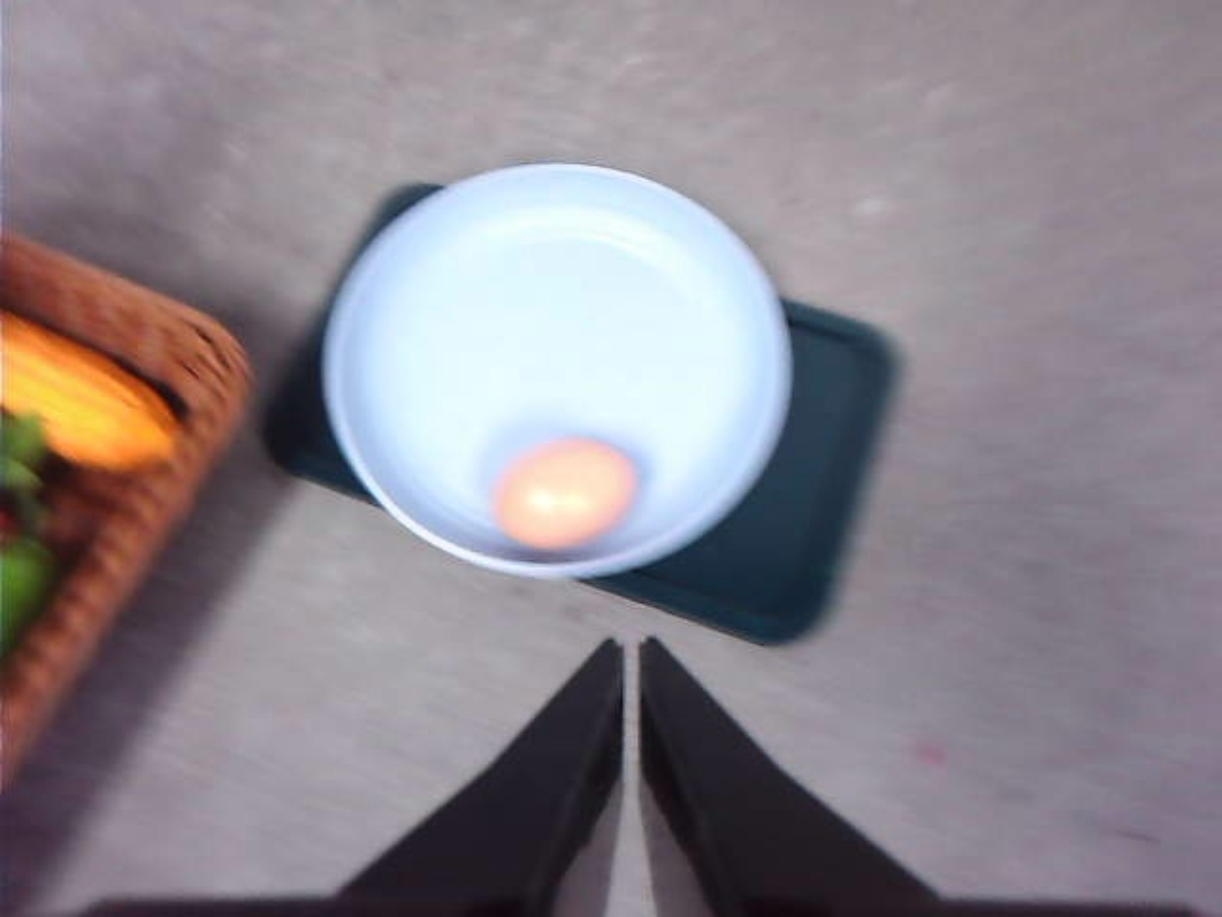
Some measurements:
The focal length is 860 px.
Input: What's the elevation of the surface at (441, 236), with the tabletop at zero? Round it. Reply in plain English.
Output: It's 2 centimetres up.
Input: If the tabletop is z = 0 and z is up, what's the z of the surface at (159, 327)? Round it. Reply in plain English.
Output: It's 6 centimetres up.
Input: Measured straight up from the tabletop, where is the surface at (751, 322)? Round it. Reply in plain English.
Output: Its height is 3 centimetres.
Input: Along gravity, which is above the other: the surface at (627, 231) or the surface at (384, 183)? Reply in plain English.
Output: The surface at (627, 231) is higher.
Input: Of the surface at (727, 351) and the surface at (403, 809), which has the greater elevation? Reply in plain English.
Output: The surface at (727, 351) is higher.
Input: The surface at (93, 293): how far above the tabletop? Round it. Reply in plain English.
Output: It's 6 centimetres up.
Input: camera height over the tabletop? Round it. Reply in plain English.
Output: The camera is at 37 centimetres.
